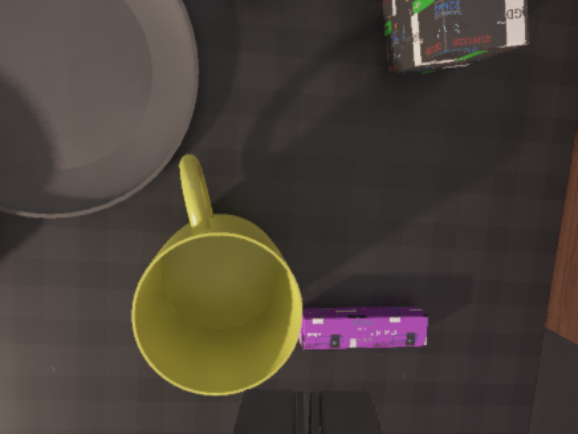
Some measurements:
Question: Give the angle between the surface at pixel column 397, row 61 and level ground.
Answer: 90 deg

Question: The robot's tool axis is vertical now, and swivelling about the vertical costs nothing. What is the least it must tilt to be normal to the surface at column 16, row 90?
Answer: 0 deg

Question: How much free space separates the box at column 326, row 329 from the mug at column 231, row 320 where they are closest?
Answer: 0.8 inches

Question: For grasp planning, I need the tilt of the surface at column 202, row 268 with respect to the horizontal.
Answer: 0 deg

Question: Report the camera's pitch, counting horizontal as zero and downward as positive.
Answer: 80 deg

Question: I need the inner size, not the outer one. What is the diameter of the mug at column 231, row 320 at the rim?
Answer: 3.4 inches

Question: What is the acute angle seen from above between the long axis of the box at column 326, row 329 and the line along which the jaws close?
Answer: 0 deg

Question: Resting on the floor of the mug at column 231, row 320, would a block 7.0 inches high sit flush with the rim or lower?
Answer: No

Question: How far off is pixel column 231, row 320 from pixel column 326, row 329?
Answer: 2.7 inches

